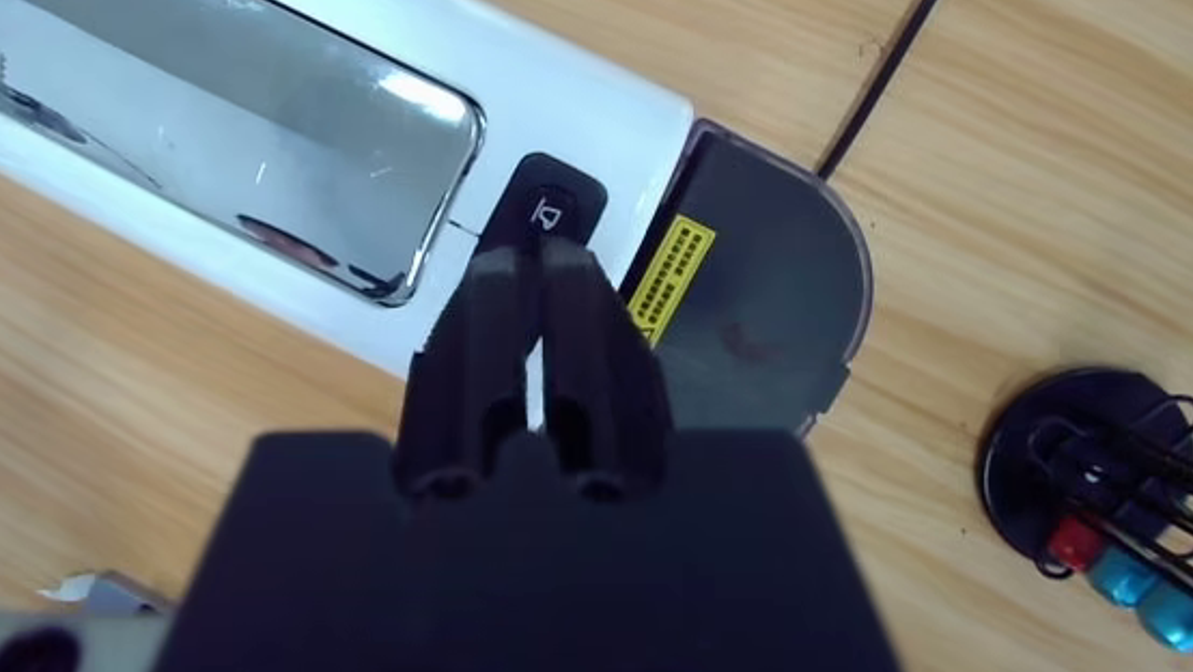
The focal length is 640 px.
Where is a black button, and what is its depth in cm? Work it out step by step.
Pixel: (558, 199)
Edge pixels: (502, 198), (587, 240)
Size in the image = √((587 − 502)² + (240 − 198)²) = 95 px
Physical size ≈ 2.0 cm
Distance = focal length × physical size ÷ size in the image = 640 × 2.0 ÷ 95 = 13.5 cm
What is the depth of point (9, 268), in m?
0.393
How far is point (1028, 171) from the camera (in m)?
0.325
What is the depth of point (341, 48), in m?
0.139
